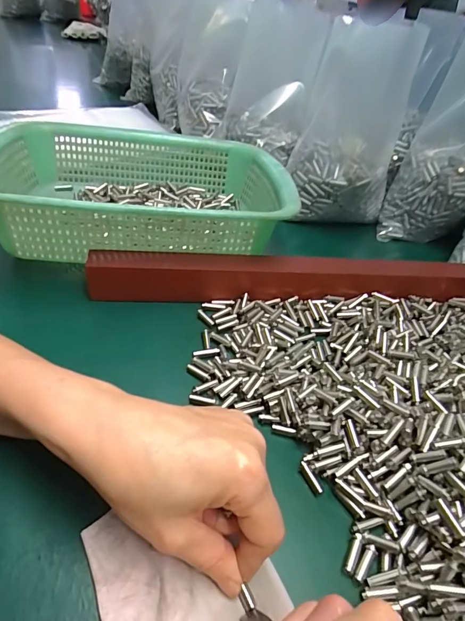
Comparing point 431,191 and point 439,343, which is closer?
point 439,343

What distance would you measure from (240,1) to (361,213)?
37.6 centimetres

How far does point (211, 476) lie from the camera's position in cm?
16.2

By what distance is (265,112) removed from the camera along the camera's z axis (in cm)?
50.1

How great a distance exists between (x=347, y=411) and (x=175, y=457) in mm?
140

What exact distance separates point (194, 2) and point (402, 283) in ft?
1.778

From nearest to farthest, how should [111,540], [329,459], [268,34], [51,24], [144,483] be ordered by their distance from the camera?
[144,483]
[111,540]
[329,459]
[268,34]
[51,24]

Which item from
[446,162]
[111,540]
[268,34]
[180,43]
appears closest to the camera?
[111,540]

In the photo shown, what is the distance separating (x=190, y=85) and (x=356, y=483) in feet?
1.991

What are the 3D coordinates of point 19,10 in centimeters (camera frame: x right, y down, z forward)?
(-71.9, -101.2, 128.6)

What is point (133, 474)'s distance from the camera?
6.41 inches

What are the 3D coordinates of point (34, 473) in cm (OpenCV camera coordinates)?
(-11.6, 9.5, 22.2)

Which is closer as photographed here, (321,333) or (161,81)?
(321,333)

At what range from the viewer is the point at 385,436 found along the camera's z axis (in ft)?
0.794

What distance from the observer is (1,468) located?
22.3 cm

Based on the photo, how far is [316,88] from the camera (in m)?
0.462

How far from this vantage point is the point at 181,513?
166mm

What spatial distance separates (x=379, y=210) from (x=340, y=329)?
0.788 feet

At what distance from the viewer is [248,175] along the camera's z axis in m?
0.481

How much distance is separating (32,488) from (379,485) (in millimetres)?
206

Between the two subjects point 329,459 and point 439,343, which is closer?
point 329,459

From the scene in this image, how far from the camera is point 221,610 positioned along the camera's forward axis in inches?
7.34

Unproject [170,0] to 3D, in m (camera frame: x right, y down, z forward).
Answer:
(-0.101, -0.507, 0.623)
